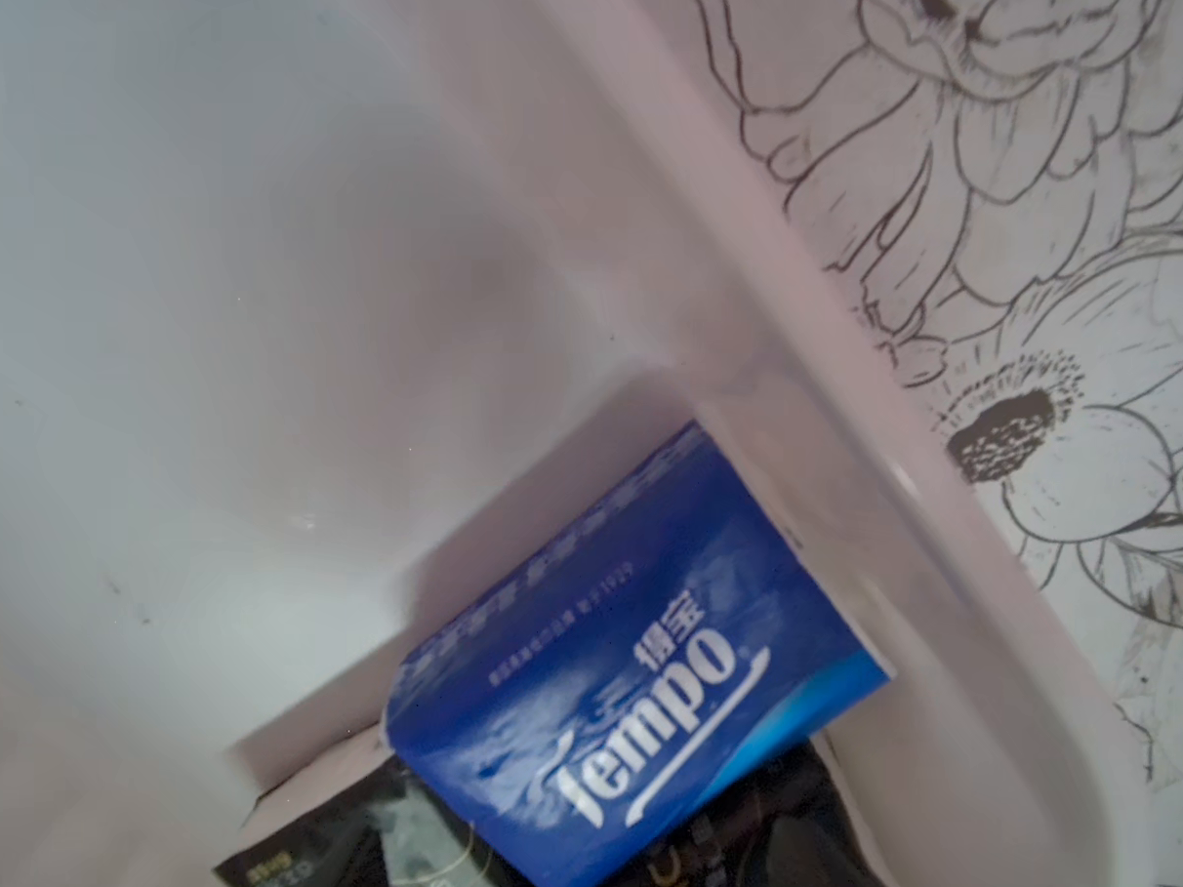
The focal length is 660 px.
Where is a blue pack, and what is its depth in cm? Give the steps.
Location: (658, 654)
Edge pixels: (449, 805), (791, 550)
Apparent size = √((791 − 449)² + (805 − 550)²) = 427 px
Real size ≈ 7.1 cm
Distance from the camera = focal length × real size ÷ apparent size = 660 × 7.1 ÷ 427 = 11.0 cm
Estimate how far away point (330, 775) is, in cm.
13.0
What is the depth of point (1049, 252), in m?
0.12
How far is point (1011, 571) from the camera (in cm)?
6.8
